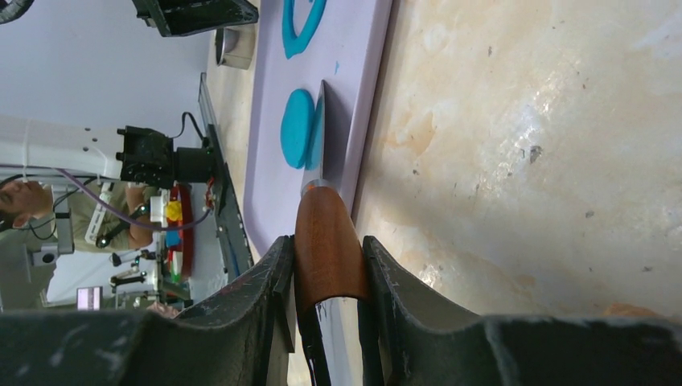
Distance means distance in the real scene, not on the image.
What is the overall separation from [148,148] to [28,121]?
0.486ft

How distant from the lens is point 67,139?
48.6cm

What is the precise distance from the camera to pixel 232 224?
0.52m

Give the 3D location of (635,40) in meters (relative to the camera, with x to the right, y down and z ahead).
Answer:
(0.079, -0.041, 0.092)

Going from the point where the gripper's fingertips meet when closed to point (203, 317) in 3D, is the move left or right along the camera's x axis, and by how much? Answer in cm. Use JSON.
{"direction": "left", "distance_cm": 2.3}

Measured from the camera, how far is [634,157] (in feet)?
0.30

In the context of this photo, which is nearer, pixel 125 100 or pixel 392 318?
pixel 392 318

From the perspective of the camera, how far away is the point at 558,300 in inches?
4.31

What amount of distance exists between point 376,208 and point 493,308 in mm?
84

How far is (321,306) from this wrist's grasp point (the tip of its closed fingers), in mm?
48

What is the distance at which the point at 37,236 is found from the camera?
2.867 feet

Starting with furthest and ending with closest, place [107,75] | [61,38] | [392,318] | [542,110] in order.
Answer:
[107,75]
[61,38]
[542,110]
[392,318]

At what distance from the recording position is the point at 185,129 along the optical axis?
0.89 m

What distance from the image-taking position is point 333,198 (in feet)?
0.49

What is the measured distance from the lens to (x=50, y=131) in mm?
479

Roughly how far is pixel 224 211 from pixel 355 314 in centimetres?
49.8

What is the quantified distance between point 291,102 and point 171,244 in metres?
0.93

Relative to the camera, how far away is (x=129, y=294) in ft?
9.99

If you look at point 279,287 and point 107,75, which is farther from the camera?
point 107,75

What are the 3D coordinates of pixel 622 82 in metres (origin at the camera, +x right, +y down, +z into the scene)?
(0.077, -0.031, 0.094)

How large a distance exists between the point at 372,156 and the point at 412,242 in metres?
0.06

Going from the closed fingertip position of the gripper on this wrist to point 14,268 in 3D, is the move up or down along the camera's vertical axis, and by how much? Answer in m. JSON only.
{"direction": "down", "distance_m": 0.145}

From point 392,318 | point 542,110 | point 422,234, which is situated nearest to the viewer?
point 392,318

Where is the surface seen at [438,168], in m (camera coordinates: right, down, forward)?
(0.043, -0.012, 0.155)

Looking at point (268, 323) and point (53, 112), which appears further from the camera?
point (53, 112)

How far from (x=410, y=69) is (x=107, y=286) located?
3.86 m

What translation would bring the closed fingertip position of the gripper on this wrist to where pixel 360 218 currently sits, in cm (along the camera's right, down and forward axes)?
(1.6, -0.7, 6.3)
